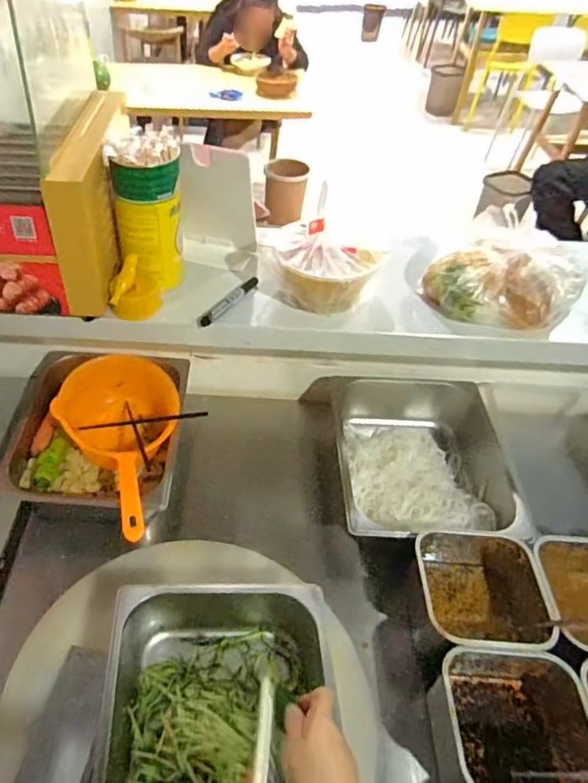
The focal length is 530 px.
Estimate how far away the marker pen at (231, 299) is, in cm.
83.3
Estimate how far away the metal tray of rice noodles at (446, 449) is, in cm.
89.7
